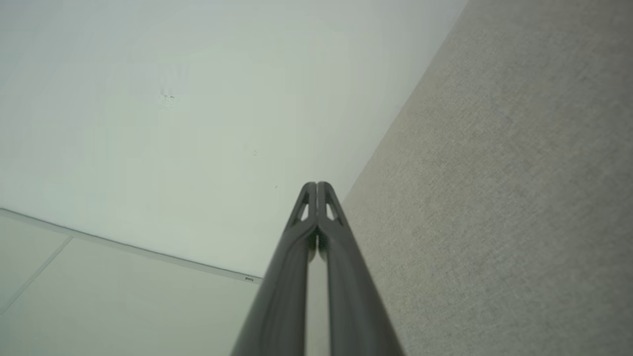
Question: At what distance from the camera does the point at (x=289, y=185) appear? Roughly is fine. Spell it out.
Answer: seventy-seven centimetres

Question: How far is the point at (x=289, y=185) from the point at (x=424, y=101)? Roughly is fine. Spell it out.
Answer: fifty-two centimetres

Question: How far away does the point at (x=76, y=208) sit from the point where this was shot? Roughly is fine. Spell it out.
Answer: ninety-seven centimetres

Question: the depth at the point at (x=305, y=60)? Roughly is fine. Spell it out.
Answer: fifty-five centimetres

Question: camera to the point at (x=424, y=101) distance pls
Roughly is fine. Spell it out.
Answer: thirty-three centimetres

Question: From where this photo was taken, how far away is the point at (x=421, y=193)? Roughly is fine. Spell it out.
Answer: twenty-seven centimetres

